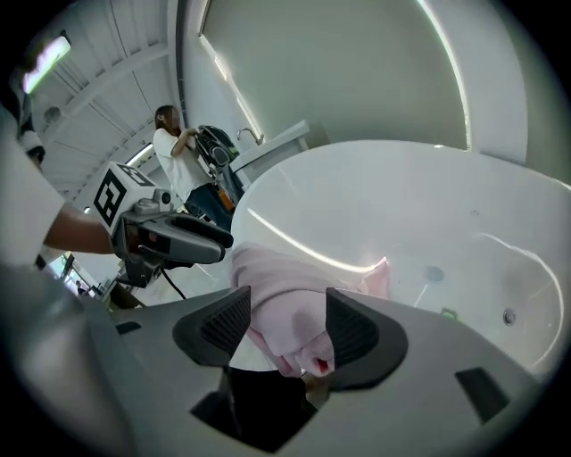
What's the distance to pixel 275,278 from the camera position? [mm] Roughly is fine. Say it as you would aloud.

One hundred fifty-five millimetres

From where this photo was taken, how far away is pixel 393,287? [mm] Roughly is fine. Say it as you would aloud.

Four hundred forty-five millimetres

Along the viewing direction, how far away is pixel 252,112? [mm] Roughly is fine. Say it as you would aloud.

One thousand one hundred eleven millimetres

